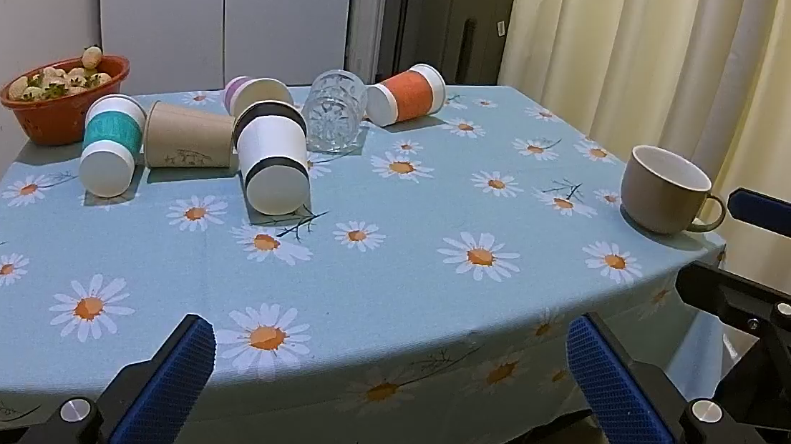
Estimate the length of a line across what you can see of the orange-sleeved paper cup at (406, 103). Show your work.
True size ≈ 6.2 cm
Endpoints: (395, 75), (413, 119)
Apparent size = √((413 − 395)² + (119 − 75)²) = 48 px
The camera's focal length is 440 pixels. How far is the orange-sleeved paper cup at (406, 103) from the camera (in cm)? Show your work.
Depth = focal length × true size / apparent size = 440 × 6.2 / 48 = 56.8 cm
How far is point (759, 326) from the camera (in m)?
0.113
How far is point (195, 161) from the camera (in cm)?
40.6
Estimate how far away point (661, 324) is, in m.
0.414
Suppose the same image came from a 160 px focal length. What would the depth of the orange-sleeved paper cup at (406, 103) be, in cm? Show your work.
Depth = focal length × true size / apparent size = 160 × 6.2 / 48 = 20.7 cm
